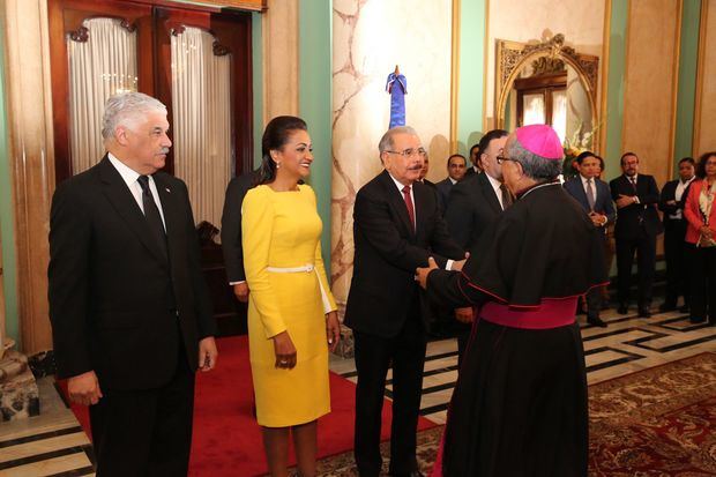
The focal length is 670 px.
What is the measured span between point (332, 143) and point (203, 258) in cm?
158

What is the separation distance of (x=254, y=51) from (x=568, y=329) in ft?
14.8

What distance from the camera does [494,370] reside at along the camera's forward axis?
99.3 inches

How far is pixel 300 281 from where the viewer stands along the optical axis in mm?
2873

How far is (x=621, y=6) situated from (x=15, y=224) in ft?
23.7

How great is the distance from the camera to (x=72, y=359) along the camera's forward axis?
85.8 inches

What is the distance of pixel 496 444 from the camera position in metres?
2.50

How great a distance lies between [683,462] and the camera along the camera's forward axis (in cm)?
368

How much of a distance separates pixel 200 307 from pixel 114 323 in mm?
359

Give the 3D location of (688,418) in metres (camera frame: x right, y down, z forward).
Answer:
(2.14, 1.16, 4.35)

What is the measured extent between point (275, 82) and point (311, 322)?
3.67 meters

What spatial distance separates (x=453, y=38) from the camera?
6.66m

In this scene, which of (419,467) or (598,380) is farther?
(598,380)

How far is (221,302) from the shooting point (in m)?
6.27

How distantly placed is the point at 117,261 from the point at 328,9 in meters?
4.35

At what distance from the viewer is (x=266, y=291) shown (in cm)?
275

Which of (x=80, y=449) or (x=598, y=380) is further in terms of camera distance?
(x=598, y=380)

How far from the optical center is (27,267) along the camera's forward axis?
16.5ft

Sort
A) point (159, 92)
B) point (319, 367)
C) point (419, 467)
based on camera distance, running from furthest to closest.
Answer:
point (159, 92)
point (419, 467)
point (319, 367)

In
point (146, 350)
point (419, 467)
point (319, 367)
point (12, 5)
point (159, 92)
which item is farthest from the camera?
point (159, 92)

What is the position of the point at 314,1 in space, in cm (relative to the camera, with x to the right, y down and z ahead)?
(-39, -211, 600)

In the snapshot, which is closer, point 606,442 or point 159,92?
point 606,442

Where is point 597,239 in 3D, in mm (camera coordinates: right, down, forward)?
(900, 4, 2531)
